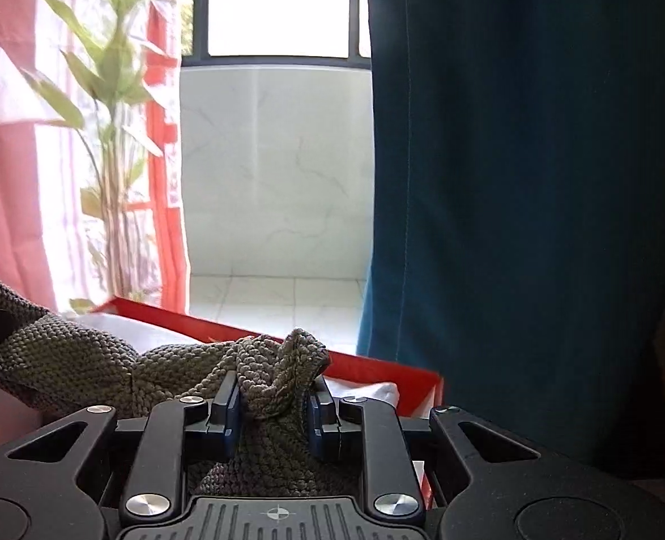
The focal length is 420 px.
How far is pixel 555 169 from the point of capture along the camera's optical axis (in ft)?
0.878

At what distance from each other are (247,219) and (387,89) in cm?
171.4

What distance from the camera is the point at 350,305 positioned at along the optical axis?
1813 millimetres

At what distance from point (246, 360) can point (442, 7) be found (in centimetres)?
28.4

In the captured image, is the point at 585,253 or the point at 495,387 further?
the point at 495,387

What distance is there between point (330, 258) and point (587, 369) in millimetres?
1769

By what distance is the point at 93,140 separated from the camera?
2.126 feet

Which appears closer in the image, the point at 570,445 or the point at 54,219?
the point at 570,445

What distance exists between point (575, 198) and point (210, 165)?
1.802 meters

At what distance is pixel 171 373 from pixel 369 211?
6.118 ft

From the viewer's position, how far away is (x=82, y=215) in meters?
0.661

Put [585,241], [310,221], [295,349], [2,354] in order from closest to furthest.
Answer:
[295,349], [2,354], [585,241], [310,221]

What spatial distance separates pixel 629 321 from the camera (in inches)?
10.72

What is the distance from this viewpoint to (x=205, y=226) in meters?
1.962

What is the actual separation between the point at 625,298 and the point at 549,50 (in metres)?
0.187

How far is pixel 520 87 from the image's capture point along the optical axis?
0.857 feet

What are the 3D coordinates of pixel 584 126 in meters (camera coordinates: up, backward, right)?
(0.099, -0.246, 0.180)

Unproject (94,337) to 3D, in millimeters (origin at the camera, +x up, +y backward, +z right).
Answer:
(-30, -162, -103)

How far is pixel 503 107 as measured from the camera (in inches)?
10.72

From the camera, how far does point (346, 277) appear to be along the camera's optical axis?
6.829 ft

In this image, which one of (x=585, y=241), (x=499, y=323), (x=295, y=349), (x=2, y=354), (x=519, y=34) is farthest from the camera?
(x=499, y=323)

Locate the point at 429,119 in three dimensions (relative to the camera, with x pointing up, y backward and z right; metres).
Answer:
(0.113, -0.301, 0.076)

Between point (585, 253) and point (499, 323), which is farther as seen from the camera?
point (499, 323)
